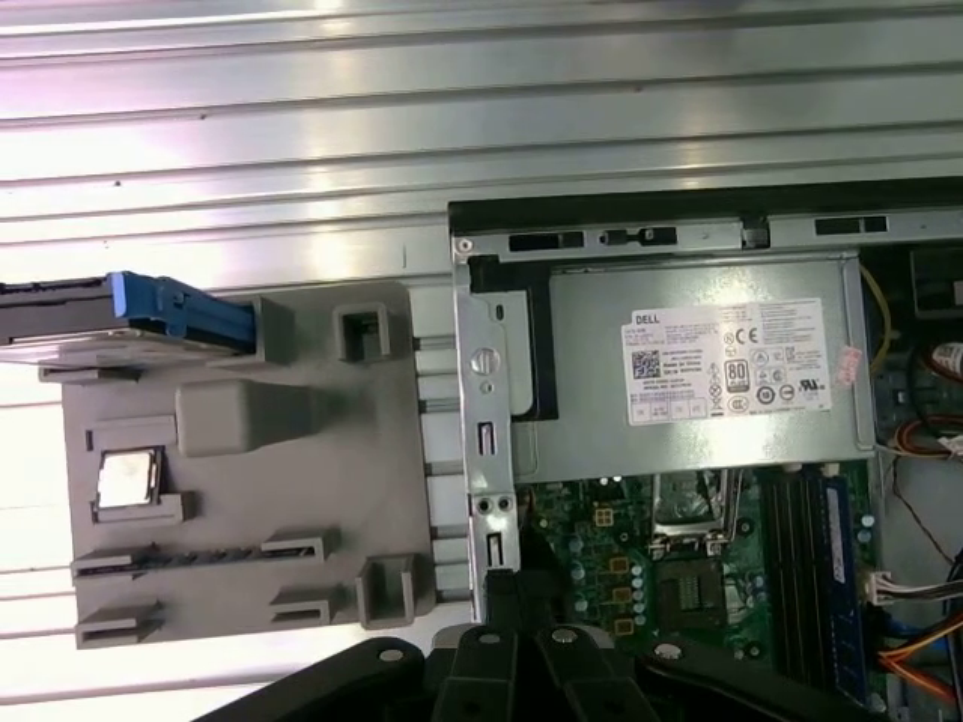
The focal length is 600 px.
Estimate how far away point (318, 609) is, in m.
0.35
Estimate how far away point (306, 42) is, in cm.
38.8
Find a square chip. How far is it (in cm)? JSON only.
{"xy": [689, 590], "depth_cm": 35.8}
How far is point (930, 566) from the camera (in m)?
0.38
